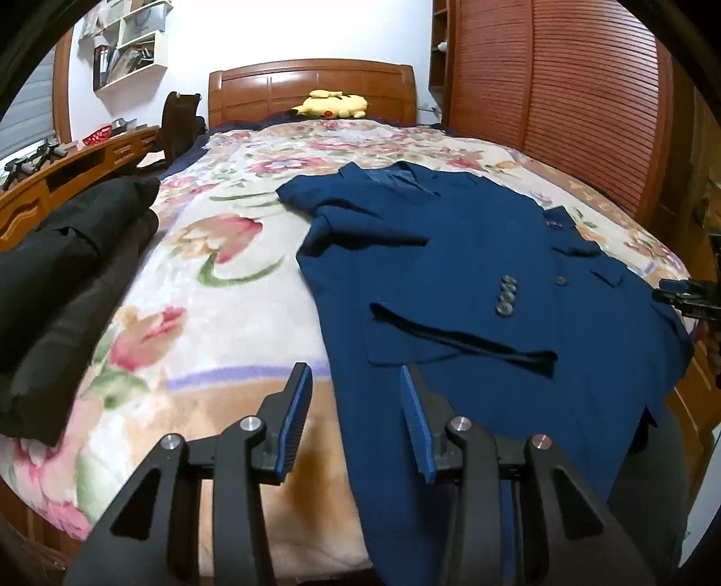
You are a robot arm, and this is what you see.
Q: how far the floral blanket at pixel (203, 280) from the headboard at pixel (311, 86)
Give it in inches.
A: 72.1
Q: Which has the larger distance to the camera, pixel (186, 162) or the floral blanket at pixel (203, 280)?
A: pixel (186, 162)
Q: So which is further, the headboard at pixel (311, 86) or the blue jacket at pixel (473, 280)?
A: headboard
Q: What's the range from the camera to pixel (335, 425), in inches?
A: 5.3
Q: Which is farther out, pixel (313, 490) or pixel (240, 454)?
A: pixel (313, 490)
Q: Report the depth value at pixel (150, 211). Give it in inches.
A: 12.8
